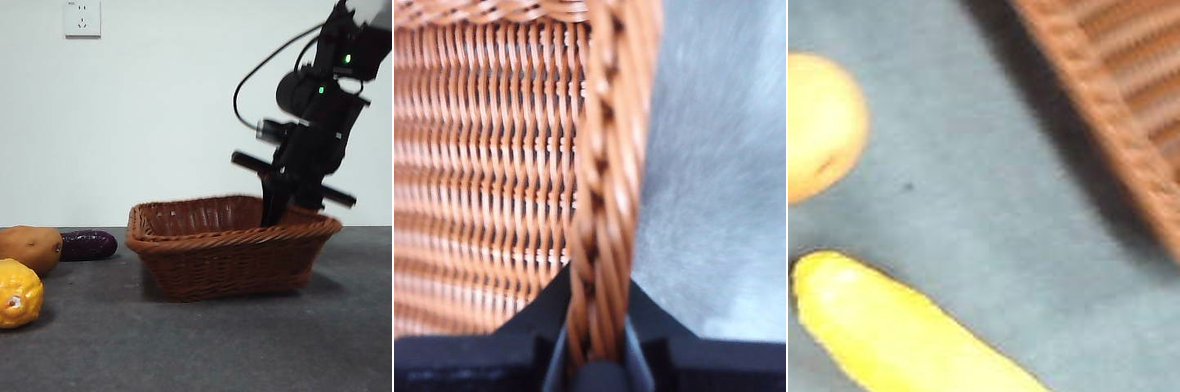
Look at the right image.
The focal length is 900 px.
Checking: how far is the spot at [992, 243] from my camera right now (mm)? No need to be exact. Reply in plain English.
It's about 395mm away.

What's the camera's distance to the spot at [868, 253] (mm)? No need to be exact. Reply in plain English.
375mm or so.

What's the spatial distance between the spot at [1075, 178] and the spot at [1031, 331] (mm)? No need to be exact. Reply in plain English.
They're about 78mm apart.

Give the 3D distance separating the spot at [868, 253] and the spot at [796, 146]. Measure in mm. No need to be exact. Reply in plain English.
Around 68mm, point to point.

